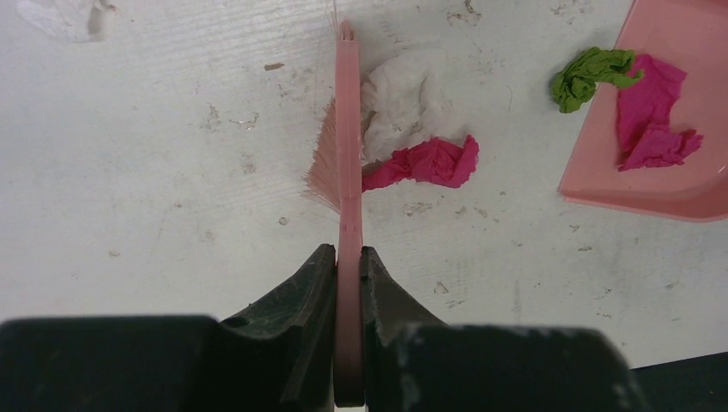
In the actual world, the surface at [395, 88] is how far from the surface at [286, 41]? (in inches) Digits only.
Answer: 2.9
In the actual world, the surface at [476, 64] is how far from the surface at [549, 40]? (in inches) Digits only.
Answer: 1.9
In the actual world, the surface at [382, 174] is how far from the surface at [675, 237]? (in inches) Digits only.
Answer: 9.9
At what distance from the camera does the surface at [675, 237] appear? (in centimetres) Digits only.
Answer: 30.2
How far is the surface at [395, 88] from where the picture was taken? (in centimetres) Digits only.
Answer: 23.9
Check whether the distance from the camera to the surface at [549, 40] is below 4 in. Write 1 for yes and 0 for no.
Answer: 0
